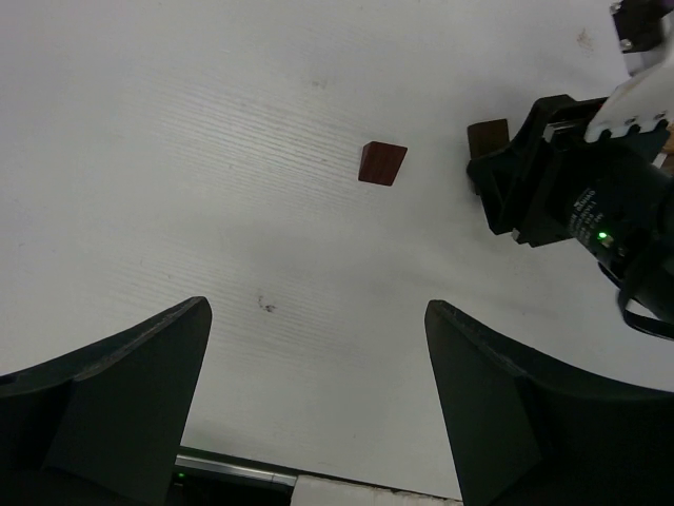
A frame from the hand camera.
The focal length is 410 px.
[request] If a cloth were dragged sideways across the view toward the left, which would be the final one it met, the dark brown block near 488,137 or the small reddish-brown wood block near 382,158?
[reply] The small reddish-brown wood block
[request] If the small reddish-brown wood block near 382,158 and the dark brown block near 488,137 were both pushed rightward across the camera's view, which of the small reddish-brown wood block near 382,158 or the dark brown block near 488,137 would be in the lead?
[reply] The dark brown block
